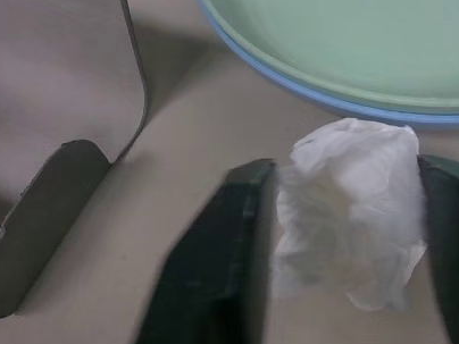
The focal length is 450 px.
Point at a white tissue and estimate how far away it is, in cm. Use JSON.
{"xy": [351, 195], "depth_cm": 9.8}
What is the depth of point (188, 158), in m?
0.16
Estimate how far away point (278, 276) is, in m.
0.10
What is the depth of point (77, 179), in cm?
14.1
